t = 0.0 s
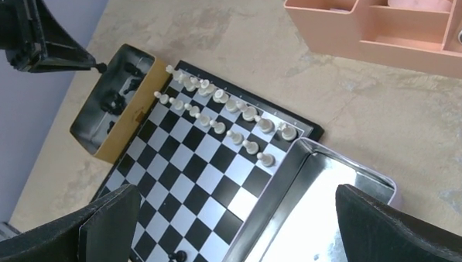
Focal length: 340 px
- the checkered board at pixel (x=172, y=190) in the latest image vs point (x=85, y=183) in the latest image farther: point (x=85, y=183) in the latest image
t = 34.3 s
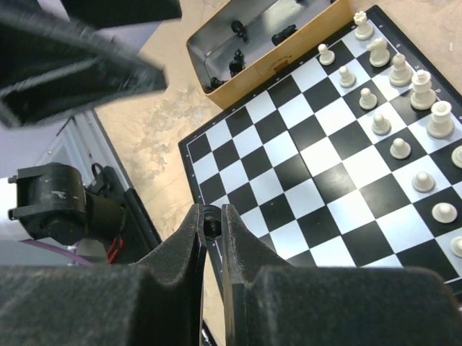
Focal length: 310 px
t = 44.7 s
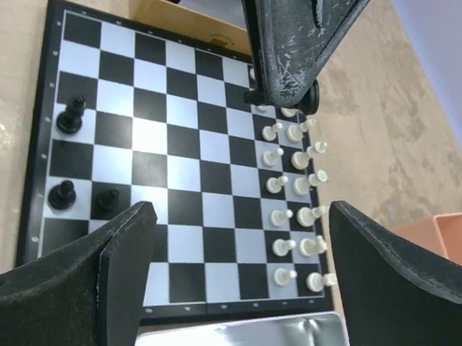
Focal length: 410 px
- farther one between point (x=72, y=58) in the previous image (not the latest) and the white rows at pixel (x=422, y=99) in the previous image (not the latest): the white rows at pixel (x=422, y=99) in the previous image (not the latest)
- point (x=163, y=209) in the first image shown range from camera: 459mm
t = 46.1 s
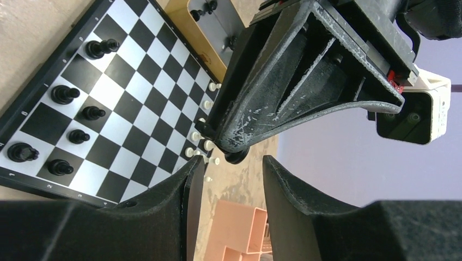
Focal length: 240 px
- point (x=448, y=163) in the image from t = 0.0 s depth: 314mm
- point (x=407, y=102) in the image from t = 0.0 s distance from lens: 357mm
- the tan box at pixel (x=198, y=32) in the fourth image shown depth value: 365mm
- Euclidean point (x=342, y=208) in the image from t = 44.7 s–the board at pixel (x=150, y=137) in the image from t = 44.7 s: 258mm
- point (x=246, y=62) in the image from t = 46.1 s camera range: 140mm
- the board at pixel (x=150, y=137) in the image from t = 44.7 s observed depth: 361mm
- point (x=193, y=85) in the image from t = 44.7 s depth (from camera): 405mm
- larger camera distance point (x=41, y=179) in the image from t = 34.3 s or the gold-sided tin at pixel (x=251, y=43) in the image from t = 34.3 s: the gold-sided tin at pixel (x=251, y=43) in the image from t = 34.3 s
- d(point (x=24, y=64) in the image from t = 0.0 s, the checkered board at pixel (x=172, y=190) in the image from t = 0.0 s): 248mm
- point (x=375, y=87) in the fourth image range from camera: 146mm
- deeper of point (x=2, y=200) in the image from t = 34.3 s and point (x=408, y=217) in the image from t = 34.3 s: point (x=2, y=200) in the image from t = 34.3 s
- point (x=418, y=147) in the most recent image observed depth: 602mm
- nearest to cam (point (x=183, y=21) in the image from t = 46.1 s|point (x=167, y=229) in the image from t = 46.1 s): point (x=167, y=229) in the image from t = 46.1 s
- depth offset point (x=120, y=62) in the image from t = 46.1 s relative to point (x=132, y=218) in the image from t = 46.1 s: 241mm
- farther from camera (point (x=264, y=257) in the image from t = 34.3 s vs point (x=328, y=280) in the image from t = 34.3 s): point (x=264, y=257) in the image from t = 34.3 s
